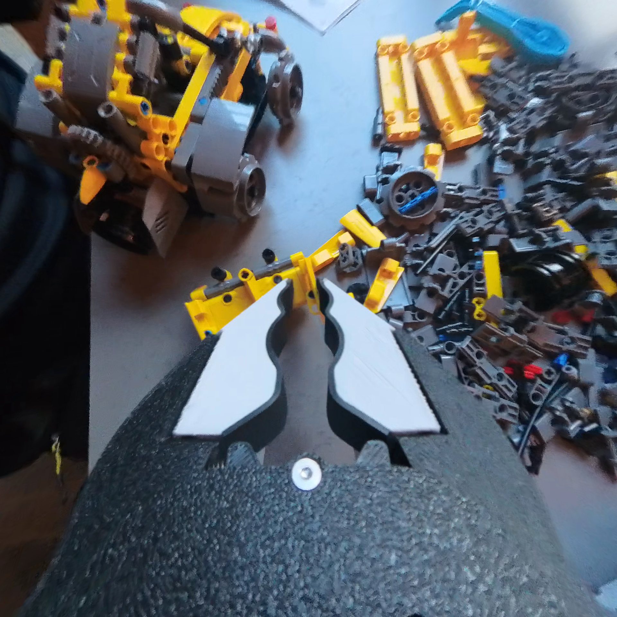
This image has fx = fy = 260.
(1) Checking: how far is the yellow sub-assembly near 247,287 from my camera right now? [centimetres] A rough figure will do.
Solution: About 15cm.
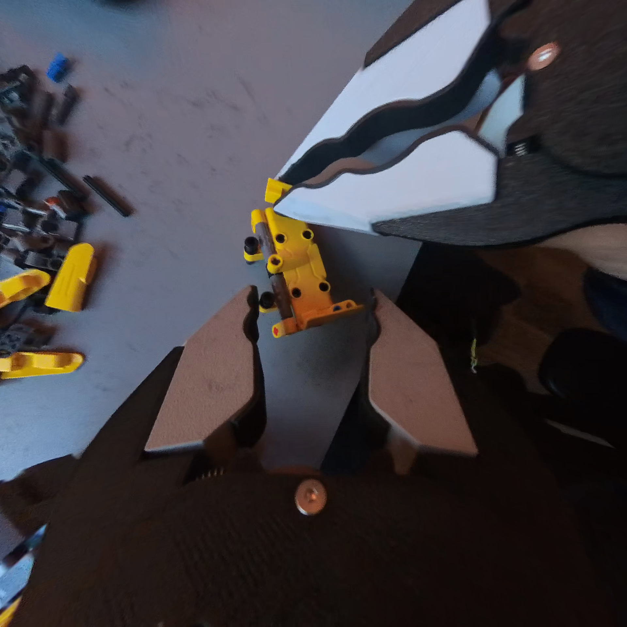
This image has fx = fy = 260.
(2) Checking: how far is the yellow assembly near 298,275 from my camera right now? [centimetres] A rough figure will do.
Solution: About 14cm.
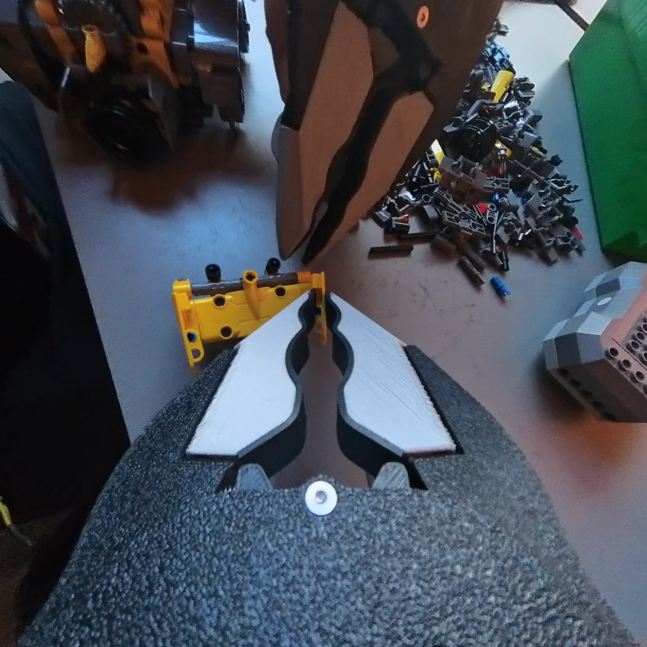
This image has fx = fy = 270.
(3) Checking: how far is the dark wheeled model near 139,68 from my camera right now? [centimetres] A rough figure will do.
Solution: About 15cm.
